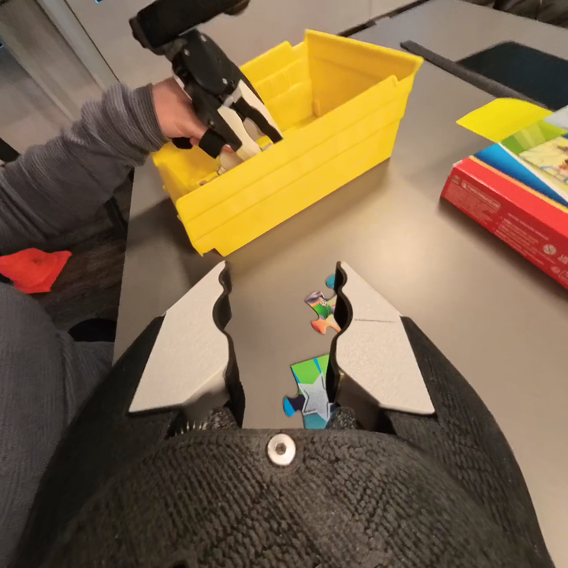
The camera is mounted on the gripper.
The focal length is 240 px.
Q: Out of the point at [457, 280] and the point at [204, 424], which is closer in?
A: The point at [204, 424].
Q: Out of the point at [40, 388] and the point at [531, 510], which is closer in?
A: The point at [531, 510].
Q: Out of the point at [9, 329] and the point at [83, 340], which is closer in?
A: The point at [9, 329].
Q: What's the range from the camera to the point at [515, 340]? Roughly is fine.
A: Approximately 0.19 m.
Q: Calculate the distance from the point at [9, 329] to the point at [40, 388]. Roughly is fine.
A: Approximately 0.06 m.
